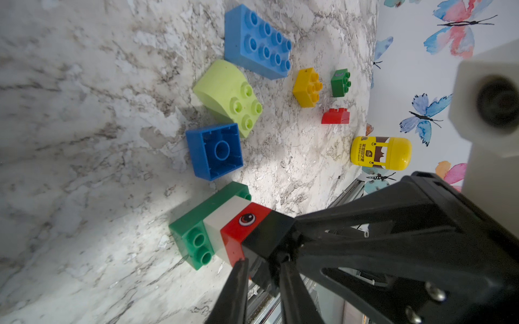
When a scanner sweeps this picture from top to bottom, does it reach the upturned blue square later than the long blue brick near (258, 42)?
Yes.
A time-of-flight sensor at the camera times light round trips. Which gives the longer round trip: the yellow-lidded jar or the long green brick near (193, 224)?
The yellow-lidded jar.
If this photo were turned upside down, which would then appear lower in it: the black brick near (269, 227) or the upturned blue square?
The upturned blue square.
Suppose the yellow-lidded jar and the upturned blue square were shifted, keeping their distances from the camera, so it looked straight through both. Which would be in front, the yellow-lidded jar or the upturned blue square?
The upturned blue square.
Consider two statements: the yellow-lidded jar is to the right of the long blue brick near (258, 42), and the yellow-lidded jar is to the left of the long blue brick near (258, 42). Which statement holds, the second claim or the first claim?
The first claim.
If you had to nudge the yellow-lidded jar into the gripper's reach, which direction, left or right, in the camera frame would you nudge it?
Left.
